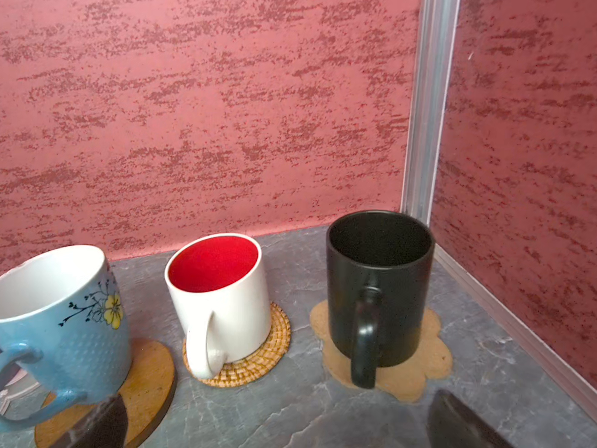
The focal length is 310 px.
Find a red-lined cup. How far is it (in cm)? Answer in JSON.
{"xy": [223, 301], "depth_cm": 23.8}
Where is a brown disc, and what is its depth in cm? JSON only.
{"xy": [147, 386], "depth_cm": 26.4}
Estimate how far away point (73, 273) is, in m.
0.26
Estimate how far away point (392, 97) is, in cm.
43.8
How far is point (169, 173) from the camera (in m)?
0.44
